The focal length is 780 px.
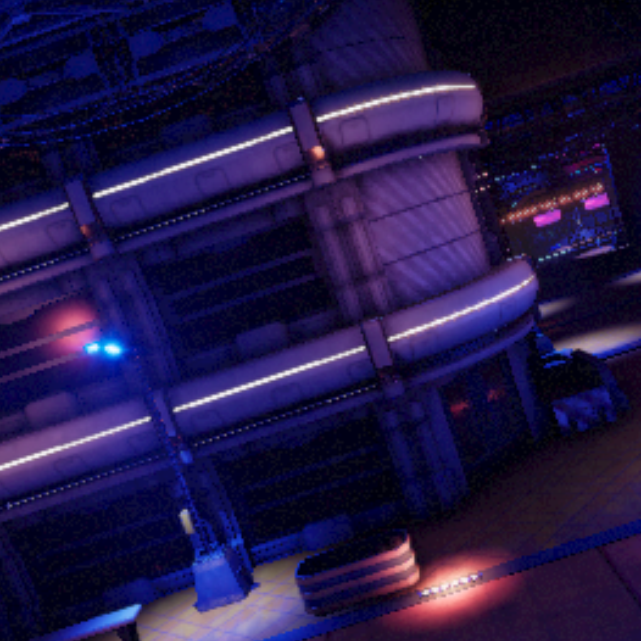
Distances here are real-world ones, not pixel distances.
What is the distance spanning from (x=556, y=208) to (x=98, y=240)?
63.3 m

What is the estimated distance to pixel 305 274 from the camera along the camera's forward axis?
57.9 feet

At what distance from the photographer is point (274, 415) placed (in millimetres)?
17147

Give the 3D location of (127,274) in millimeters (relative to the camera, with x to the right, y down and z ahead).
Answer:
(-4067, -948, 17282)

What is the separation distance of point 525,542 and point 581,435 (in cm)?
571

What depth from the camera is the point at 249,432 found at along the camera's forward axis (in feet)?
56.1

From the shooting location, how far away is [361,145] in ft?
53.9

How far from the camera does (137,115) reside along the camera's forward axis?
57.6ft

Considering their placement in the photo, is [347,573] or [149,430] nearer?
[347,573]

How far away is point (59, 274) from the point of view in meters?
17.1

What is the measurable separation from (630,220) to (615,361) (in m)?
31.6

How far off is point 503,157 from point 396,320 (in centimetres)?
1494

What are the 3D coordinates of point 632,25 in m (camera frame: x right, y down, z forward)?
(9.68, -9.02, 23.75)

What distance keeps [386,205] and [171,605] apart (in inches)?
400

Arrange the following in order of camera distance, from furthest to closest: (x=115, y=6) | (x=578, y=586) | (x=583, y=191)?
1. (x=583, y=191)
2. (x=578, y=586)
3. (x=115, y=6)

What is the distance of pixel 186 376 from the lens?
17.8 metres

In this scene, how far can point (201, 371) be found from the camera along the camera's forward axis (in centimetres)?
1776

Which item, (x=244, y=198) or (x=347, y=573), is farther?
(x=244, y=198)

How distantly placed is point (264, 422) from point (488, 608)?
6.63 metres

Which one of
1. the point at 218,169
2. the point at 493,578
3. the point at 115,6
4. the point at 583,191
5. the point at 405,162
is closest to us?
the point at 115,6

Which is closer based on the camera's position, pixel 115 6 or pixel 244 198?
pixel 115 6

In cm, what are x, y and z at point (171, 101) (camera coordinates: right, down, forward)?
(-313, -470, 1747)

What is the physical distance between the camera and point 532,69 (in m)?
24.0
